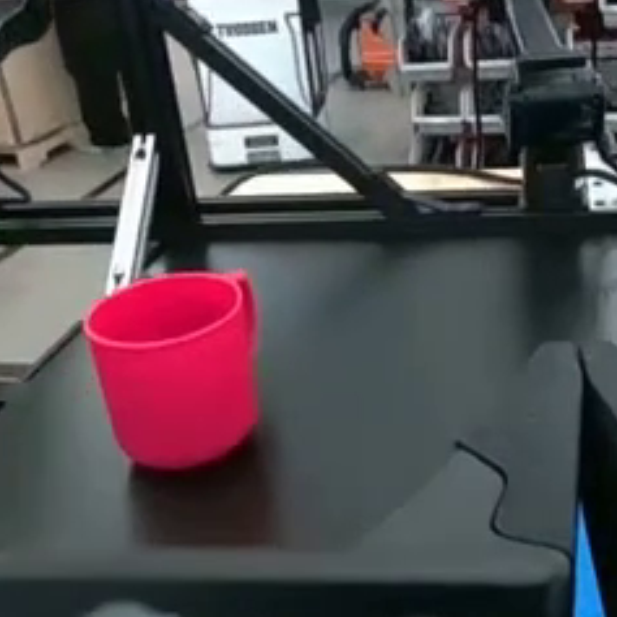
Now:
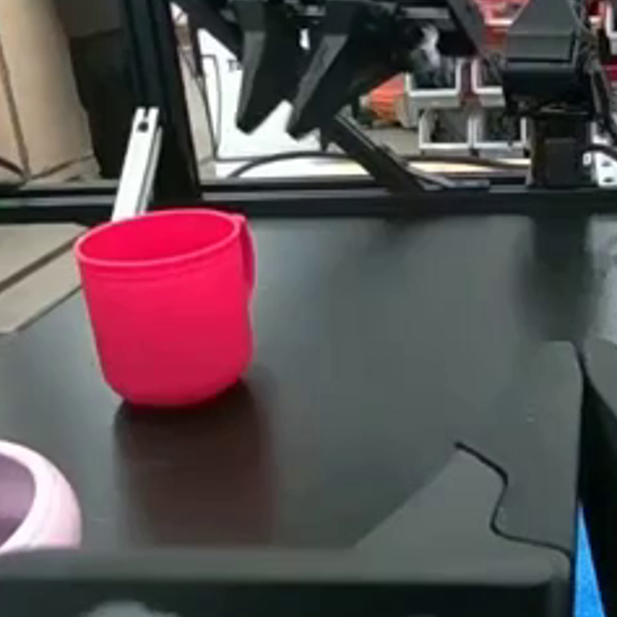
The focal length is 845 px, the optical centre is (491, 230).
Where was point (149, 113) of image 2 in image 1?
[146, 139]
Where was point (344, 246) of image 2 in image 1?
[341, 270]
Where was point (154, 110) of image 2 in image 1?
[151, 135]
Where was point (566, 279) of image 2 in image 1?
[559, 308]
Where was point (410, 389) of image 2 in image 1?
[409, 447]
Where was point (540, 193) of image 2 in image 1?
[532, 217]
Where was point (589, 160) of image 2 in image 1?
[581, 183]
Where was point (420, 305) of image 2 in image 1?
[417, 348]
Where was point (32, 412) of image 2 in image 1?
[48, 473]
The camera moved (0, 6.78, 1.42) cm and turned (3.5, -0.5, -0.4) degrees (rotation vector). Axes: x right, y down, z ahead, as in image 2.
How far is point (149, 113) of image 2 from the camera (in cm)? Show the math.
Match in image 1: (146, 139)
Lens distortion: small
Corrected for the turn = (146, 139) rotated by (-3.5, 0.5, 0.4) degrees = (157, 189)
Shift in y = 189 - 113 = 76 px
Pixels from centre = 189 - 230 = -41 px
Depth = (focal length * move down - pixels from centre * move ahead) / shift = (845 * 6.78 - (-41) * 1.42) / 76 = (5729.1 - (-58.22)) / 76 = 5787.32 / 76 = 76.1 cm
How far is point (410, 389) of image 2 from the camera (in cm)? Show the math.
Match in image 1: (409, 447)
Lens distortion: small
Corrected for the turn = (409, 447) rotated by (-3.5, 0.5, 0.4) degrees = (413, 502)
Shift in y = 502 - 389 = 113 px
Pixels from centre = 502 - 230 = 272 px
Depth = (focal length * move down - pixels from centre * move ahead) / shift = (845 * 6.78 - 272 * 1.42) / 113 = (5729.1 - 386.24) / 113 = 5342.86 / 113 = 47.3 cm
